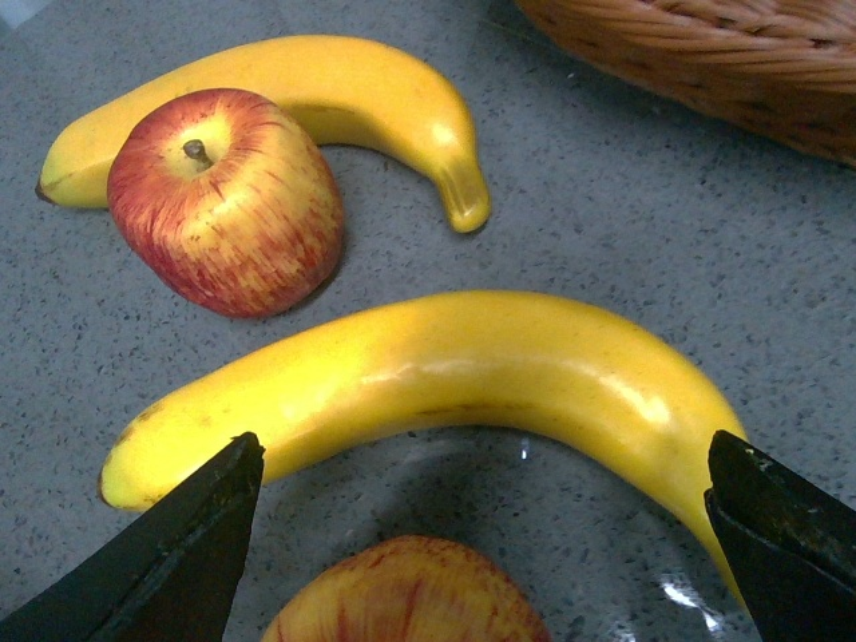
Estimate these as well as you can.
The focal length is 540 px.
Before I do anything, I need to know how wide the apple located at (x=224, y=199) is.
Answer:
75 mm
